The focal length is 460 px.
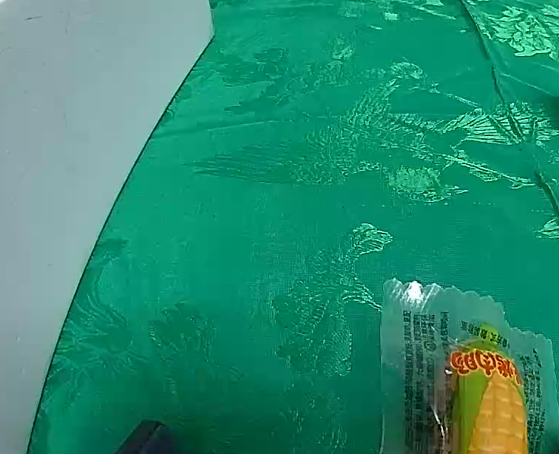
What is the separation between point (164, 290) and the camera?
0.150 meters

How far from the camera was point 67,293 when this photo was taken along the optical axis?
0.491ft

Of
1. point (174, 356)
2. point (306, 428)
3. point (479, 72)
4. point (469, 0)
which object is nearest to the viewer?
point (306, 428)

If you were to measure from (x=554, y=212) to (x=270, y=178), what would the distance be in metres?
0.111

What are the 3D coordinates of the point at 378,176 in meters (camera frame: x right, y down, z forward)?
(0.038, -0.020, 0.173)

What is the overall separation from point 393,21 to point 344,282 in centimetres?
22.6

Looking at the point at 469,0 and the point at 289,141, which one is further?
the point at 469,0

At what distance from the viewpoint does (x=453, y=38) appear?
26.3 centimetres

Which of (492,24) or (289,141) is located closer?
(289,141)

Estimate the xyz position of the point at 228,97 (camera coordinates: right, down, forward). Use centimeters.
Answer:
(-2.9, -6.9, 23.6)

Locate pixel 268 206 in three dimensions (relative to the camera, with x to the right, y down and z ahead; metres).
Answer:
(-0.004, -0.008, 0.170)

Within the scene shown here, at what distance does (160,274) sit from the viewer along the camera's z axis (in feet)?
0.508

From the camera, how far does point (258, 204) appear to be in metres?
0.172

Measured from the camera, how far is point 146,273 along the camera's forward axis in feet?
0.514

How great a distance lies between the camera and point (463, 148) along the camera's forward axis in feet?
0.588

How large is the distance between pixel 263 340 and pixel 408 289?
4.6 centimetres

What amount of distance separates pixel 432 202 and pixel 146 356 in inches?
4.37

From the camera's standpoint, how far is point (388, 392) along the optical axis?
4.41 inches

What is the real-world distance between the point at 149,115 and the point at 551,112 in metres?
0.198

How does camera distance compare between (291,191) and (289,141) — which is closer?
(291,191)

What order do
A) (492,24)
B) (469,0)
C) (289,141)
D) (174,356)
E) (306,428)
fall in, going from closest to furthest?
(306,428)
(174,356)
(289,141)
(492,24)
(469,0)

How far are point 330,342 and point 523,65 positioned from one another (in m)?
0.212

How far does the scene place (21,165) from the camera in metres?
0.126
